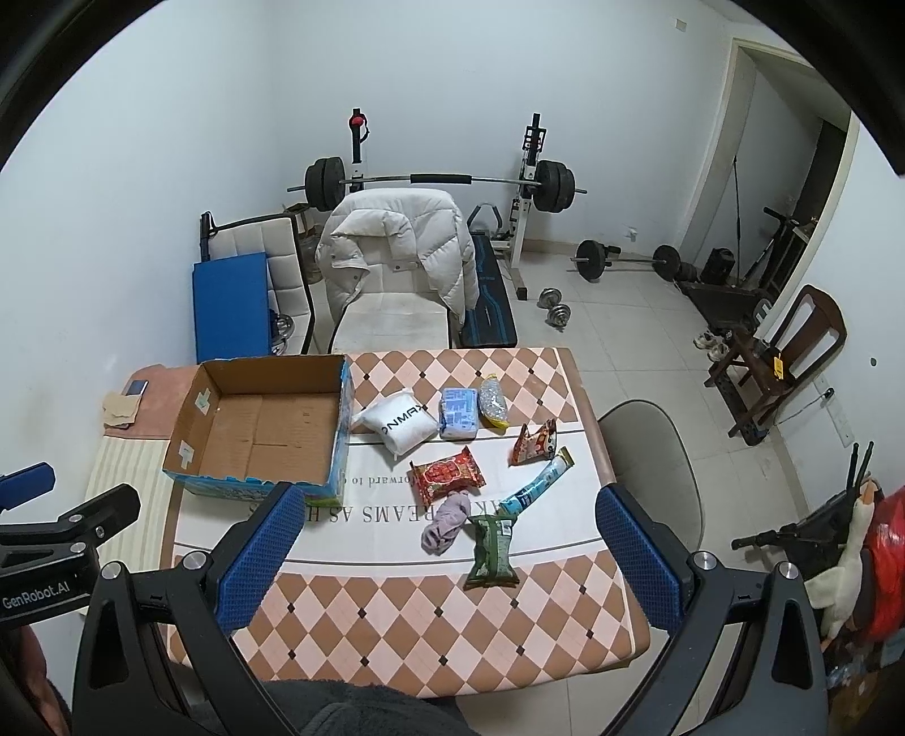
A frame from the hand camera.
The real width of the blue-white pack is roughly 2.9 inches.
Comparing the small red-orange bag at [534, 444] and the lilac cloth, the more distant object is the small red-orange bag.
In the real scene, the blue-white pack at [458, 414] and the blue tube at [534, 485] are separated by 7.5 inches, point to point.
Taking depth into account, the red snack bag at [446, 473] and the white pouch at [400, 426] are 4.5 inches apart.
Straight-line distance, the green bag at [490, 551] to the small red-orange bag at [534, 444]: 8.3 inches.
